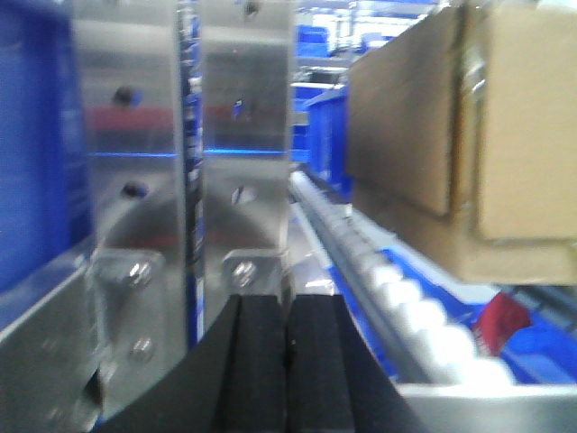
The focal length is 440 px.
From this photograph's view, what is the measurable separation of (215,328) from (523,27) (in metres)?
0.28

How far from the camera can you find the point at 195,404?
0.07 metres

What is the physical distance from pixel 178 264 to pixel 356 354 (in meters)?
0.18

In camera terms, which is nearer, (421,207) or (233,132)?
(233,132)

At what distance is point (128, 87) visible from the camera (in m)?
0.21

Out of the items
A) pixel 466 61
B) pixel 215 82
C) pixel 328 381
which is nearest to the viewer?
pixel 328 381

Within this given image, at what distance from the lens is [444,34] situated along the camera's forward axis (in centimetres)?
32.4

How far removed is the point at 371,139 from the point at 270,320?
0.43m

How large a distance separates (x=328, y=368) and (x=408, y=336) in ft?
0.76

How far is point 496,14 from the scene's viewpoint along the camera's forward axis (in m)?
0.28

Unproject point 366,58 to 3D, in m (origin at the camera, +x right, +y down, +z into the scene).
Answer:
(0.099, -0.158, 0.510)

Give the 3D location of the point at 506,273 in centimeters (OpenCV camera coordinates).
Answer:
(16.2, 5.5, 32.2)

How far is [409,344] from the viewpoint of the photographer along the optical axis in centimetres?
28.8

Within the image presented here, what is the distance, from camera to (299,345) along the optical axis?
90 millimetres

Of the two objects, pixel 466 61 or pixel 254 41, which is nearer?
pixel 254 41

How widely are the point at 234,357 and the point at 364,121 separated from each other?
47.7 centimetres

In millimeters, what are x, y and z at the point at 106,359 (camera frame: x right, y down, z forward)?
(-100, 94, 262)

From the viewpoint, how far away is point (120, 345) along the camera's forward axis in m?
0.26

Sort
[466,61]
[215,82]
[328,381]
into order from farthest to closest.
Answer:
[466,61], [215,82], [328,381]

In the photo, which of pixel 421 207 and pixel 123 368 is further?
pixel 421 207

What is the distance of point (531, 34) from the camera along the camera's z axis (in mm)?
276

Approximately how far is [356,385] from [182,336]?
205 millimetres

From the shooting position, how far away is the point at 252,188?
0.792ft
